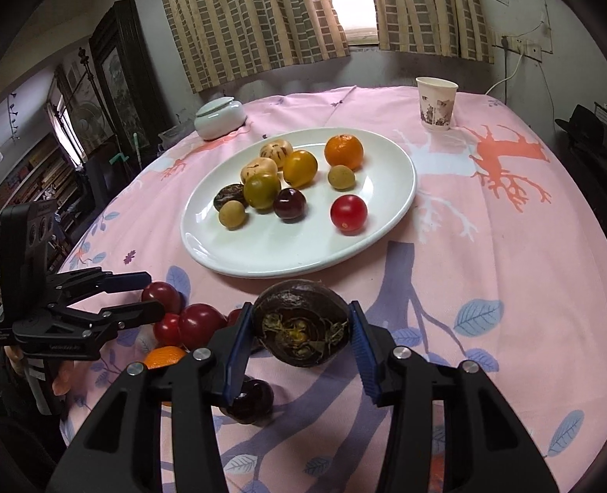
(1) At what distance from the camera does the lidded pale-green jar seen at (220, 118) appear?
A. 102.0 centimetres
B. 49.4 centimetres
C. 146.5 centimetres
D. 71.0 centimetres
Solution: B
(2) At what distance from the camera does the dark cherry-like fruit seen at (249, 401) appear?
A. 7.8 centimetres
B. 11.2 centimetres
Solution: B
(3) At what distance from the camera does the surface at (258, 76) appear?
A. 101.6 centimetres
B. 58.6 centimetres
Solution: A
